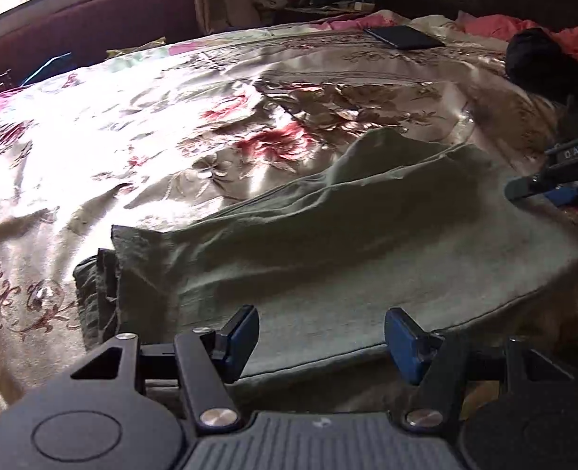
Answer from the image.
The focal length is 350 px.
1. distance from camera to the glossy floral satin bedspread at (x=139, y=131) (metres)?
Around 0.459 m.
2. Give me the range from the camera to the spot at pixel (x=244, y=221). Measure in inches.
9.7 in or so.
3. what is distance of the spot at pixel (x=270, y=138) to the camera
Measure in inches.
15.5 in.
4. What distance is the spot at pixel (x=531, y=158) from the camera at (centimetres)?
36.8 cm from the camera.
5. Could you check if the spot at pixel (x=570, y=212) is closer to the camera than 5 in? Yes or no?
No.
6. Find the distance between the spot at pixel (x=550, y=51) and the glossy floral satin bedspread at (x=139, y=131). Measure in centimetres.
Estimated: 75.8 cm.
